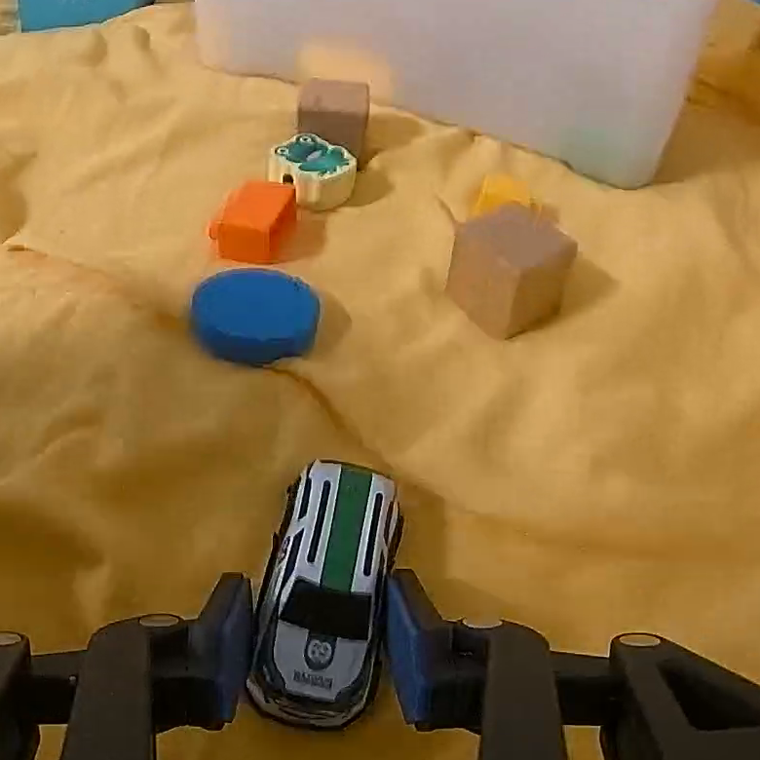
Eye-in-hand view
Should a rope on the blue disc be pulled leftwards to centre it in the frame? Return JSON.
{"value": "no"}
Suppose a fan blew on the blue disc from the side that faces away from the centre of the picture. Which way would it get pushed, right or left? Return JSON.
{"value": "right"}
